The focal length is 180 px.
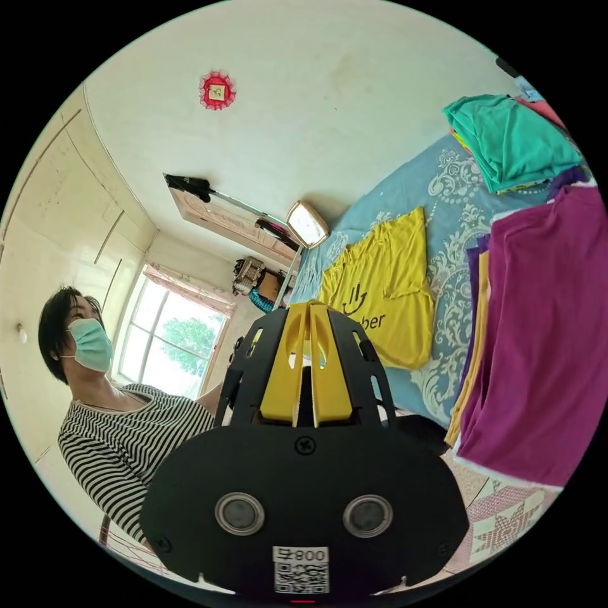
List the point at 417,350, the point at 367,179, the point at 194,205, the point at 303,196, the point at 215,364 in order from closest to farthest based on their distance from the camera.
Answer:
the point at 417,350 < the point at 367,179 < the point at 303,196 < the point at 194,205 < the point at 215,364

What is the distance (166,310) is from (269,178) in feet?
11.957

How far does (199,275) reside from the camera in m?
3.267

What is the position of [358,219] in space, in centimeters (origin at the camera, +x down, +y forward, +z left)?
(-55.1, 96.6, -31.4)

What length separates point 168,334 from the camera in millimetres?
3217

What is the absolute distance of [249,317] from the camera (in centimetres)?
363.5

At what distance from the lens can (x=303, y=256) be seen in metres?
1.718

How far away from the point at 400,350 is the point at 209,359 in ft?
12.842

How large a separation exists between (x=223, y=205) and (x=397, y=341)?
6.922 ft

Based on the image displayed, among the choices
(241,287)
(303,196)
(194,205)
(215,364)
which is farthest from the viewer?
(215,364)

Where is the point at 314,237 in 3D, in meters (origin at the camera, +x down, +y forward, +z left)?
(-0.647, 1.485, -0.073)

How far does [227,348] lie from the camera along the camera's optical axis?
11.504ft

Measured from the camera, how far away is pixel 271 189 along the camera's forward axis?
4.131 feet

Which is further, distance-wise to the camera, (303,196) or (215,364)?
(215,364)

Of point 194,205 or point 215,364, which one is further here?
point 215,364

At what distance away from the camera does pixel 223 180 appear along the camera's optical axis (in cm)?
125.5

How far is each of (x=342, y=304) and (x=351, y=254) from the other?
30.7 cm

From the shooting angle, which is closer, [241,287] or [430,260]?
[430,260]

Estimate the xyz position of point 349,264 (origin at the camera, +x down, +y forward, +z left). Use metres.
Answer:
(-0.232, 0.857, -0.216)

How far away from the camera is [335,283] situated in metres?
0.905

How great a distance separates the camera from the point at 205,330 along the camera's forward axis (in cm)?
349.8

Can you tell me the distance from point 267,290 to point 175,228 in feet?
7.560

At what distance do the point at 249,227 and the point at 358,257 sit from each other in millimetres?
1778
